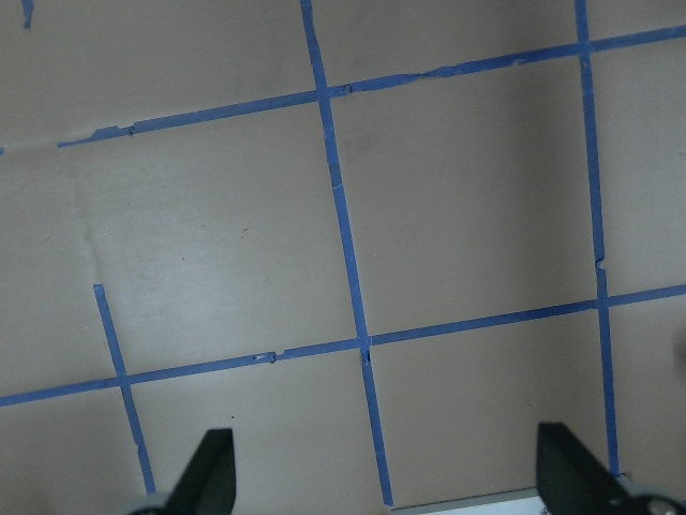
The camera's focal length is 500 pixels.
Which sits closer to the camera, the spot at <263, 494> or the spot at <536, 86>, in this frame?
The spot at <536, 86>.
I'd like the distance from the camera to the spot at <354, 64>.
0.450 m.
Estimate the distance between the camera and the spot at <520, 267>.
0.486 m.
What's the as-the-crow-flies distance from the spot at <263, 494> to the spot at <520, 267>?
0.358 m.
Can you tell how far the spot at <222, 181> is from the camera?
0.469 m.
Taking 0.71 m as the threshold, is the spot at <206, 182> beyond it from the camera? Answer yes or no.
No.
